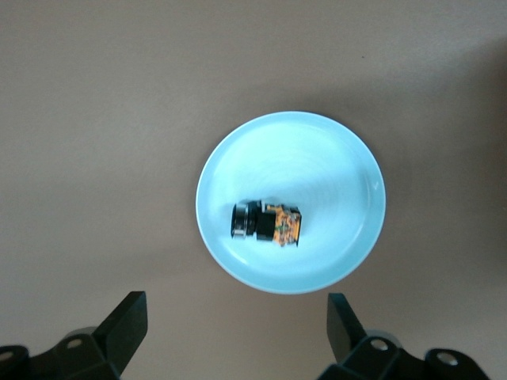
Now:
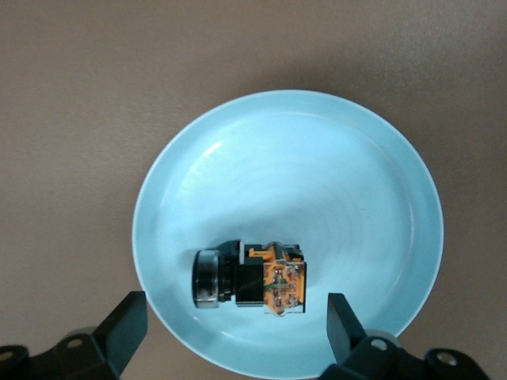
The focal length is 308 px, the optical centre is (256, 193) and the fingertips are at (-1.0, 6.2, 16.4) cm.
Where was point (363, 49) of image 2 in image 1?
[349, 90]
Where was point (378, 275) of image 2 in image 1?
[346, 230]
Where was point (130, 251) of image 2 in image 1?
[192, 201]
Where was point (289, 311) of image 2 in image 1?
[288, 245]
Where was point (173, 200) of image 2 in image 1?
[221, 172]
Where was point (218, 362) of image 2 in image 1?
[242, 275]
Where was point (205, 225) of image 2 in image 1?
[240, 188]
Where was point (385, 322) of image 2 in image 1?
[348, 261]
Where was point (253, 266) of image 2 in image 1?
[270, 215]
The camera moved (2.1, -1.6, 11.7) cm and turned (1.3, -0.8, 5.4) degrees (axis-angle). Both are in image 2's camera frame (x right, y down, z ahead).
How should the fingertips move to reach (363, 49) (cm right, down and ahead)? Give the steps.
Match in image 1: (349, 90)
Lens distortion: small
Corrected for the turn = (349, 90) rotated by (-1.3, 0.8, -5.4) degrees = (343, 89)
Disparity in y = 89 - 49 = 40 px
Pixels from centre = 89 - 193 = -104 px
Depth = (focal length · move down - pixels from centre · move ahead) / disparity = (308 · (-1.6) - (-104) · 11.7) / 40 = (-492.8 - (-1216.8)) / 40 = 724 / 40 = 18.1 cm
Right of the camera = (x - centre x) · depth / focal length = (363 - 256) · 18.1 / 308 = 6.3 cm
Down from the camera = (y - centre y) · depth / focal length = (49 - 193) · 18.1 / 308 = -8.5 cm
From the fingertips = (right, down, depth) - fingertips = (6.3, -8.5, 18.1) - (-1.0, 6.2, 16.4) = (7.3, -14.7, 1.7) cm
Is that point where the fingertips would close? no
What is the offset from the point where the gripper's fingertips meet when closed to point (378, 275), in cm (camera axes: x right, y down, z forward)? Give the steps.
Match in image 1: (346, 230)
Lens distortion: small
Corrected for the turn = (346, 230) rotated by (-1.3, 0.8, -5.4) degrees = (354, 228)
Disparity in y = 228 - 275 = -47 px
Pixels from centre = 228 - 193 = 35 px
Depth = (focal length · move down - pixels from centre · move ahead) / disparity = (308 · (-1.6) - 35 · 11.7) / (-47) = (-492.8 - 409.5) / (-47) = -902.3 / (-47) = 19.2 cm
Right of the camera = (x - centre x) · depth / focal length = (378 - 256) · 19.2 / 308 = 7.6 cm
Down from the camera = (y - centre y) · depth / focal length = (275 - 193) · 19.2 / 308 = 5.1 cm
From the fingertips = (right, down, depth) - fingertips = (7.6, 5.1, 19.2) - (-1.0, 6.2, 16.4) = (8.6, -1.1, 2.8) cm
Is that point where the fingertips would close? no
